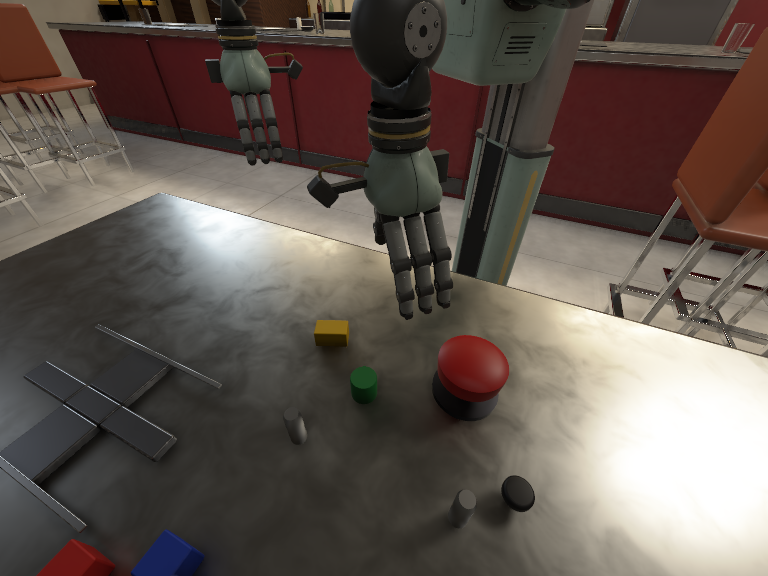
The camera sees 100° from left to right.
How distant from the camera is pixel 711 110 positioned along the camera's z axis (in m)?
1.804

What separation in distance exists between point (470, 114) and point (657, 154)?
120.0 centimetres

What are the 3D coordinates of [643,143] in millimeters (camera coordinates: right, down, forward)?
(1617, -900, 2010)

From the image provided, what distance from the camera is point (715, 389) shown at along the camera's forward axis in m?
0.458

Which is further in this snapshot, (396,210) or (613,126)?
(613,126)

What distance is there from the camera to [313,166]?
3143 mm

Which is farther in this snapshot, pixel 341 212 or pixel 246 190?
pixel 246 190

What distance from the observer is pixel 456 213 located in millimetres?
2541

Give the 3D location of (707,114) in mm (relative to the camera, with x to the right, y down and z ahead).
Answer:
(1825, -979, 1820)

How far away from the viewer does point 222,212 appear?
2.729 feet

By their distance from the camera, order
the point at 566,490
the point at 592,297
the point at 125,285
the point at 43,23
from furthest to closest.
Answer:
1. the point at 43,23
2. the point at 592,297
3. the point at 125,285
4. the point at 566,490

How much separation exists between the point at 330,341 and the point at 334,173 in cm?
287.7

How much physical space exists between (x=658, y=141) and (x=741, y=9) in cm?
341.8

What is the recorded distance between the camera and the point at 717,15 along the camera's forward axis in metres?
3.073

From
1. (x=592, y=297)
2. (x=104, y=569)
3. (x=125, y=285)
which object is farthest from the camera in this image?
(x=592, y=297)

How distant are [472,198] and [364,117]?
199.7cm

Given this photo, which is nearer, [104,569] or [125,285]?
[104,569]

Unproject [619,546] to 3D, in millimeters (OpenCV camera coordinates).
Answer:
(234, 257, 321)

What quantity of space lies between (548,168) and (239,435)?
2.563m

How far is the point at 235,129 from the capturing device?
327.2 cm

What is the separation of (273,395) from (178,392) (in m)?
0.130

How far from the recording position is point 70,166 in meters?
3.153

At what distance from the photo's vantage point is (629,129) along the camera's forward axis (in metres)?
1.999
